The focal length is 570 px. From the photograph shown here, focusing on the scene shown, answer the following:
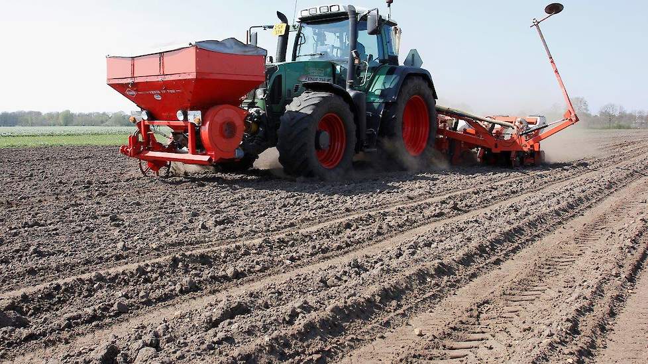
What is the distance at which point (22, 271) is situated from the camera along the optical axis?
3.69m

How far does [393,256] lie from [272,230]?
120 cm

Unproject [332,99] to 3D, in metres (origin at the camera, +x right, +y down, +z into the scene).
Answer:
(0.11, -1.08, 7.47)

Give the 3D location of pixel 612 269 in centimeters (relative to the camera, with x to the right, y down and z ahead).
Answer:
(204, 62, 404)

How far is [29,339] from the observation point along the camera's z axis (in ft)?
9.41

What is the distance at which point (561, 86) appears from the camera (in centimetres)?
1009

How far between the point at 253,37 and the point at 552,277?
20.2ft

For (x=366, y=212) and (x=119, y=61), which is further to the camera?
(x=119, y=61)

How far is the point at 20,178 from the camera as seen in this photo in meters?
8.37

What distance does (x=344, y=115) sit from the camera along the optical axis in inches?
307

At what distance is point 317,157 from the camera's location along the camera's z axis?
769 cm

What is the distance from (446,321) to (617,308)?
108cm

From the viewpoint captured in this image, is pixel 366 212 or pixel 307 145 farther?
pixel 307 145

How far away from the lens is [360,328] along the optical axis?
3084mm

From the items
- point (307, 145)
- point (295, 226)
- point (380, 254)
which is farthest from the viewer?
point (307, 145)

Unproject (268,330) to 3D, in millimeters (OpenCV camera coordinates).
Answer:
(-288, 765, 2941)

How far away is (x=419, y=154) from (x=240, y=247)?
5703 mm

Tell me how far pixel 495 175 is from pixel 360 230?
4537 millimetres

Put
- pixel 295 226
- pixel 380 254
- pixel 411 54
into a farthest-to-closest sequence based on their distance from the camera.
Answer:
1. pixel 411 54
2. pixel 295 226
3. pixel 380 254

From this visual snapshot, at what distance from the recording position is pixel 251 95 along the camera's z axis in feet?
26.5

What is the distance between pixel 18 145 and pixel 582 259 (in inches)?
727

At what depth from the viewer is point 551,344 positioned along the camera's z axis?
283 cm

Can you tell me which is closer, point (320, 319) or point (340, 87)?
point (320, 319)
